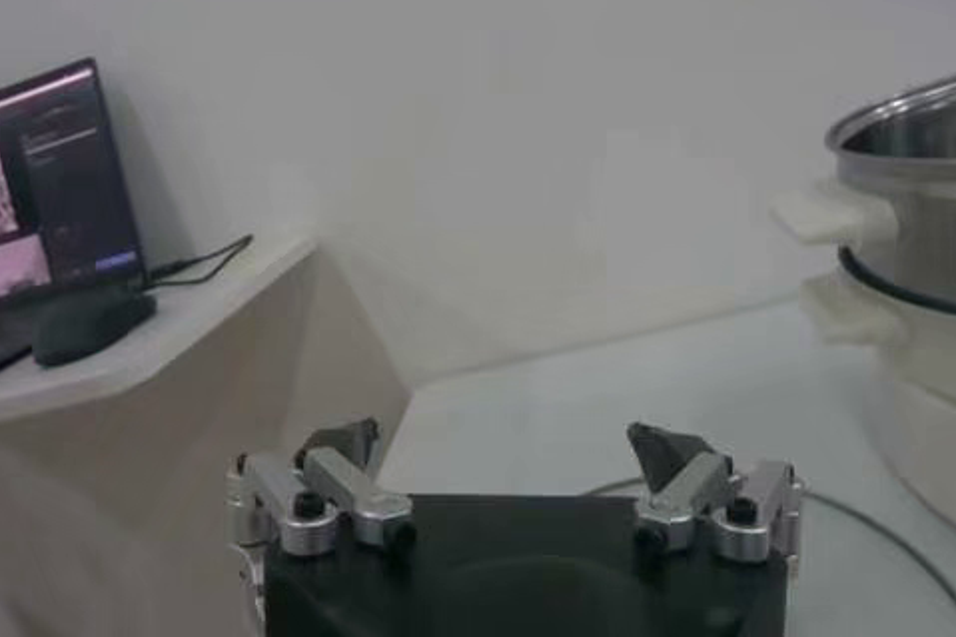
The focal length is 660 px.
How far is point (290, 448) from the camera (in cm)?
84.3
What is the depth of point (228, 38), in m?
0.710
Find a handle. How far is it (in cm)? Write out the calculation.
Location: (831, 214)
Endpoints: (773, 209), (894, 215)
Apparent size = √((894 - 773)² + (215 - 209)²) = 121 px
Real size ≈ 6.5 cm
Distance = focal length × real size / apparent size = 660 × 6.5 / 121 = 35.5 cm
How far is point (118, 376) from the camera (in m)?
0.441
